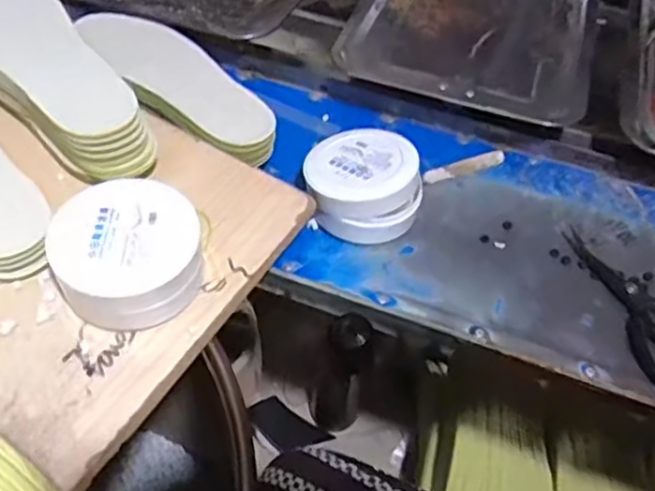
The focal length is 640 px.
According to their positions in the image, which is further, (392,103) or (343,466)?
(392,103)

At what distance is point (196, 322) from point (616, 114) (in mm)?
509

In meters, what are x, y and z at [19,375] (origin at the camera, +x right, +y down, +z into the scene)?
(-0.208, 0.087, 0.428)

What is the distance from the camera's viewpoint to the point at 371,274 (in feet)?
1.850

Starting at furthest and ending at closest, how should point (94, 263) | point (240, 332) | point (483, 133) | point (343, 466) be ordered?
point (240, 332), point (483, 133), point (343, 466), point (94, 263)

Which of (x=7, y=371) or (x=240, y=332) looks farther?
(x=240, y=332)

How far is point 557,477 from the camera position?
2.561 feet

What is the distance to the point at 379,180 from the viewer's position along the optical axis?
1.809 feet

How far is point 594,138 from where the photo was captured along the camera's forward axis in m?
0.722

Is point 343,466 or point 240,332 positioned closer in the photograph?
point 343,466

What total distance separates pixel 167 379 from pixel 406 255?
0.244 m

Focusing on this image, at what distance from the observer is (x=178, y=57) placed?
2.100 feet

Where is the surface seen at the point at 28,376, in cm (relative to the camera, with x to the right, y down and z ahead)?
(-20.1, 8.8, 42.9)

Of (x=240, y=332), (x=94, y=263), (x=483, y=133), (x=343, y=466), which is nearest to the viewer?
(x=94, y=263)

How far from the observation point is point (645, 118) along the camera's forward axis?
0.688m

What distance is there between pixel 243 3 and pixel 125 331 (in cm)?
49.5

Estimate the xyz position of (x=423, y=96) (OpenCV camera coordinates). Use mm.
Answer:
(99, -154, 658)

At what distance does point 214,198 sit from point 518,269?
0.934ft

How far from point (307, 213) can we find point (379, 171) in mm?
75

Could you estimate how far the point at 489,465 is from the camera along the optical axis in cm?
79.0

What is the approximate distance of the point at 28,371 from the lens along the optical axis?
43.1 centimetres

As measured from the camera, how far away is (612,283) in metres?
0.576

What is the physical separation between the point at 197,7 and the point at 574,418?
70.6 centimetres
